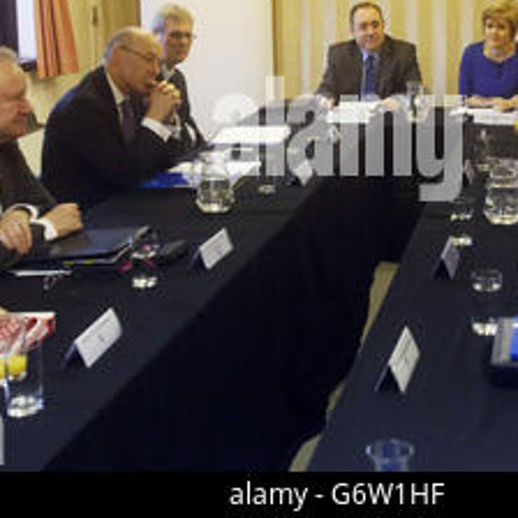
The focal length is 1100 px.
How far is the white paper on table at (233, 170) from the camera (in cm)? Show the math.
Edge pixels: (167, 171), (258, 167)
Real size ~ 31.5 cm
Apparent size = sqrt((258 - 167)**2 + (171 - 167)**2) = 91 px
Distance from the camera = focal length * real size / apparent size = 1100 * 31.5 / 91 = 380.8 cm
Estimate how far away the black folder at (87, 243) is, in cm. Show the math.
Edge pixels: (26, 261), (148, 228)
Real size ~ 30.4 cm
Apparent size = sqrt((148 - 26)**2 + (261 - 228)**2) = 126 px
Distance from the camera = focal length * real size / apparent size = 1100 * 30.4 / 126 = 265.4 cm
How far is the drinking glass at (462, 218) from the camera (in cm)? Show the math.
Edge pixels: (463, 195), (460, 247)
Real size ~ 14.5 cm
Apparent size = sqrt((463 - 460)**2 + (247 - 195)**2) = 52 px
Distance from the camera = focal length * real size / apparent size = 1100 * 14.5 / 52 = 306.7 cm
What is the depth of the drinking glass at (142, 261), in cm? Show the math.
Edge pixels: (145, 234), (144, 289)
Real size ~ 13.1 cm
Apparent size = sqrt((145 - 144)**2 + (289 - 234)**2) = 55 px
Distance from the camera = focal length * real size / apparent size = 1100 * 13.1 / 55 = 262.0 cm
